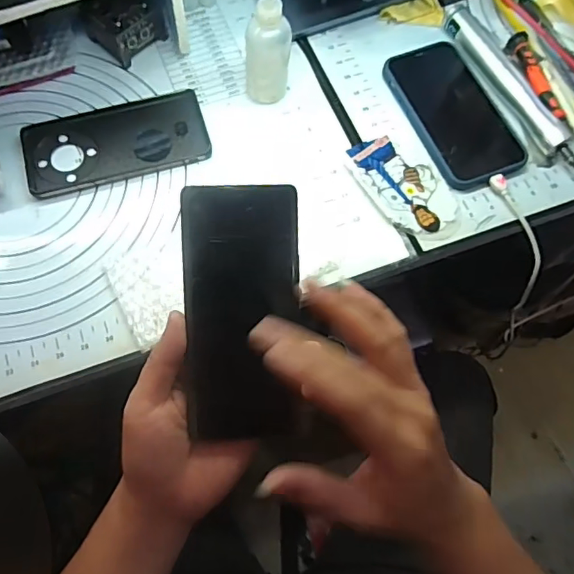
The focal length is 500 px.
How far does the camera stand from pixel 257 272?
12.07 inches

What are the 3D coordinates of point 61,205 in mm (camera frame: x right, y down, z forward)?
(-198, -71, 423)

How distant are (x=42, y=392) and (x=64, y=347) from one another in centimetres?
3.8

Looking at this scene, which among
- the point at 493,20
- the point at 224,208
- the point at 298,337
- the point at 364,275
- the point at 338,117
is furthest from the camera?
the point at 493,20

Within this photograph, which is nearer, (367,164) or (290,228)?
(290,228)

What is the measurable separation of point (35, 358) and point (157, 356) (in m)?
0.135

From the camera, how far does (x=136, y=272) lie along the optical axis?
0.397 meters

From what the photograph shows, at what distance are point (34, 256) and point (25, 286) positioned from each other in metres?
0.027

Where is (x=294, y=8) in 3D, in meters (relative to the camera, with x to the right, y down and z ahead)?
(0.005, -0.271, 0.505)

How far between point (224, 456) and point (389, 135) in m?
0.319

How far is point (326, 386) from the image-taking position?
0.246 m

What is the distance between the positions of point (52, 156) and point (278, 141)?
0.204 m

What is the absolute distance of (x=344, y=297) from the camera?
28.7 cm

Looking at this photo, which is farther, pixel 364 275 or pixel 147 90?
pixel 147 90

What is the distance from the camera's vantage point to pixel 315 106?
47.7 cm

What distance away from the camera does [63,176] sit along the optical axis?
435 mm

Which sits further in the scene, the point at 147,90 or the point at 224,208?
the point at 147,90

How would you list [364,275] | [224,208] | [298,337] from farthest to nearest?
[364,275], [224,208], [298,337]

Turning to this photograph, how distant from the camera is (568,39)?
51.7 centimetres

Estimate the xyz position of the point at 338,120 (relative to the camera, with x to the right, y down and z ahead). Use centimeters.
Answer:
(4.4, -15.1, 47.0)

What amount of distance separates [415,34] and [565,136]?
175 millimetres

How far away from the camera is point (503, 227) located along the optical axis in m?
0.443

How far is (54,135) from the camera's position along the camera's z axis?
0.447m
